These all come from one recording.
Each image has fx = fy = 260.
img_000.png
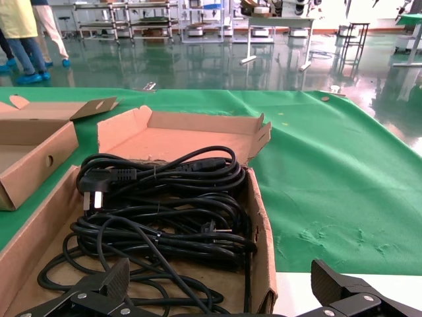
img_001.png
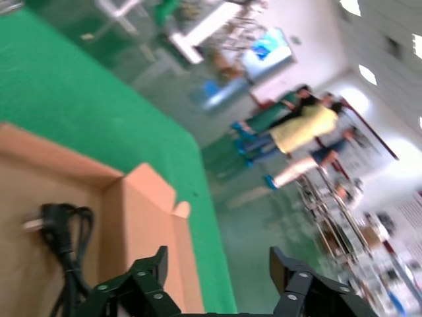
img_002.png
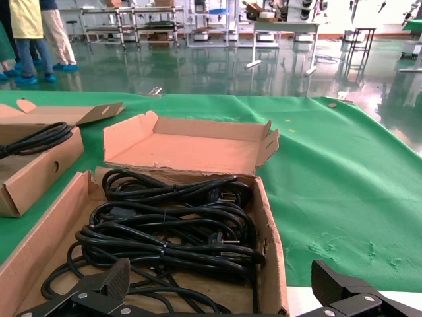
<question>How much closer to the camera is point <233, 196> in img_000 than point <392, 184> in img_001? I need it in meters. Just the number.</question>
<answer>4.7</answer>
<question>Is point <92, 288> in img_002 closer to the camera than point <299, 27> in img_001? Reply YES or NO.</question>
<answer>YES</answer>
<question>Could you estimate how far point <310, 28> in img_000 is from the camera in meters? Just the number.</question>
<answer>2.9</answer>
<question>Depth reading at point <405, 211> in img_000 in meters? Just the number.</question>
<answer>0.3</answer>
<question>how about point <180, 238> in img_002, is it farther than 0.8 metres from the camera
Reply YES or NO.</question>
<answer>NO</answer>
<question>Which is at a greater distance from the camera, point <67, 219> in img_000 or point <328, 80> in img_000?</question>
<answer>point <328, 80> in img_000</answer>
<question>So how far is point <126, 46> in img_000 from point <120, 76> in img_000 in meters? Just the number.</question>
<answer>1.8</answer>
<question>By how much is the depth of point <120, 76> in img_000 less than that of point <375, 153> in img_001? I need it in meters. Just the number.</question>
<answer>2.1</answer>
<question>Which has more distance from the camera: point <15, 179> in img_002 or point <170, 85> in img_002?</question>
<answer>point <170, 85> in img_002</answer>
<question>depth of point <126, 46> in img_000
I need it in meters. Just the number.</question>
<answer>4.8</answer>
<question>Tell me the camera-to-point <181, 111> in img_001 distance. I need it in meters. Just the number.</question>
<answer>3.2</answer>
